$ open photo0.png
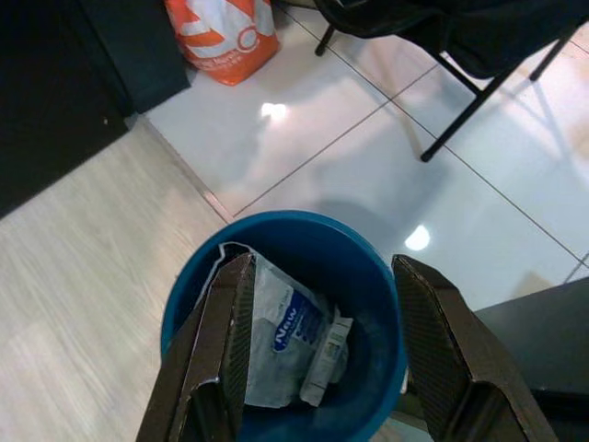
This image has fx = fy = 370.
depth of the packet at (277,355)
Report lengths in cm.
54.0 cm

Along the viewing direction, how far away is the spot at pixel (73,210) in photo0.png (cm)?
79.7 cm

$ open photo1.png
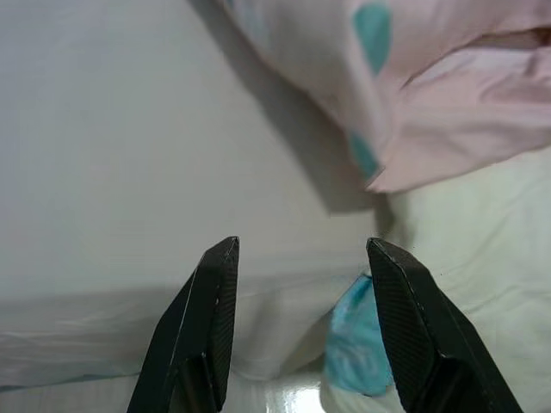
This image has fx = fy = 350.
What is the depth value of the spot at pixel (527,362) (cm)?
24.1 cm

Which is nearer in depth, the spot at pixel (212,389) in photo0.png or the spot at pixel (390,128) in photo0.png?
The spot at pixel (212,389) in photo0.png

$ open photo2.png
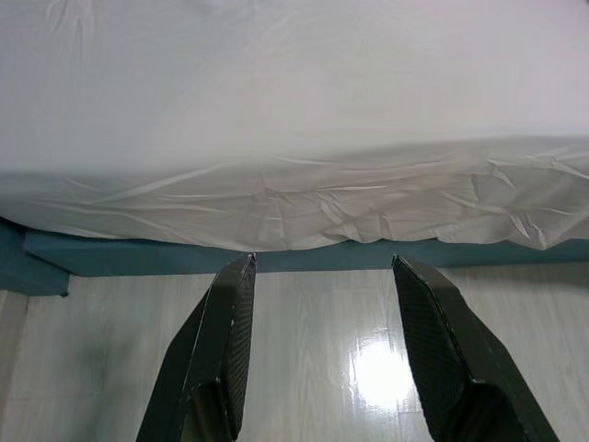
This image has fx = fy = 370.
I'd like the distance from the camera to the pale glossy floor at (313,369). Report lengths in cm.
73.1 cm

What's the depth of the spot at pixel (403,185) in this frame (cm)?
45.3 cm

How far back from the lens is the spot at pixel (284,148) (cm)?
42.0 cm

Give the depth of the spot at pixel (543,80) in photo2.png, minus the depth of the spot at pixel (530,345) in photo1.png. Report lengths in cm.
19.9 cm

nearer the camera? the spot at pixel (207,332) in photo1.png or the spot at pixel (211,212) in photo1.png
The spot at pixel (207,332) in photo1.png

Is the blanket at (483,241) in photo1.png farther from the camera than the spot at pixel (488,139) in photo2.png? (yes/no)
No

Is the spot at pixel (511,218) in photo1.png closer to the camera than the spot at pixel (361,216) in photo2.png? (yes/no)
Yes

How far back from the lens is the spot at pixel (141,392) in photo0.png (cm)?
66.8 cm

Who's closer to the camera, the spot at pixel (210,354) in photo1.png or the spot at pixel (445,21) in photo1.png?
The spot at pixel (210,354) in photo1.png

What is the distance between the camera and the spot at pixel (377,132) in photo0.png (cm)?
91.2 cm

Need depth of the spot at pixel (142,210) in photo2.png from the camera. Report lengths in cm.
49.0 cm

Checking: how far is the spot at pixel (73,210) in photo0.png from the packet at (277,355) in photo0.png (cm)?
57.2 cm

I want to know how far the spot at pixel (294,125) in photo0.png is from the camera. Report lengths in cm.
90.8 cm

